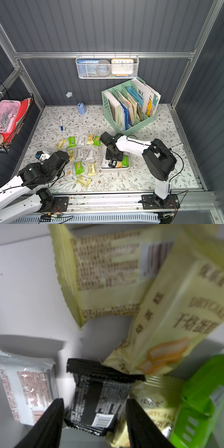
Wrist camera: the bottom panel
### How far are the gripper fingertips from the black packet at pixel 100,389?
About 0.7 inches

